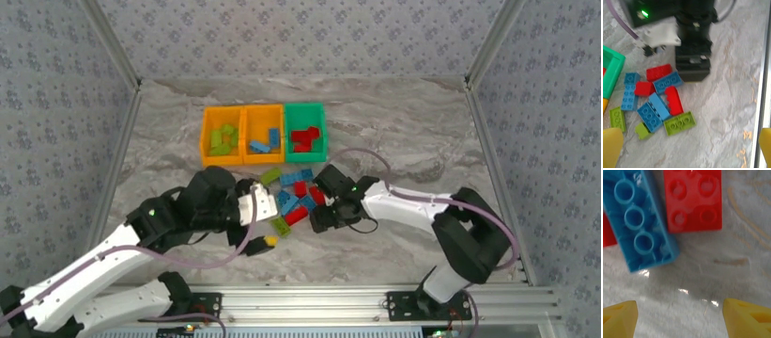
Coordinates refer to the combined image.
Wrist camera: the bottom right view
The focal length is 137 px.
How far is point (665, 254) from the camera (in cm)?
8.9
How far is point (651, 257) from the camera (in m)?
0.091
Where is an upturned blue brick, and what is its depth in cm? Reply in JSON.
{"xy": [635, 222], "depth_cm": 8.5}
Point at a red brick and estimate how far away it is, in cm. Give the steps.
Location: (692, 199)
Opposite edges: (665, 201), (721, 200)
Size in pixels = sqrt((721 - 665)**2 + (201 - 200)**2) = 56 px
Real size ~ 3.2 cm
Distance = focal length * real size / size in pixels = 137 * 3.2 / 56 = 7.8 cm
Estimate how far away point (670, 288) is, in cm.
11.1
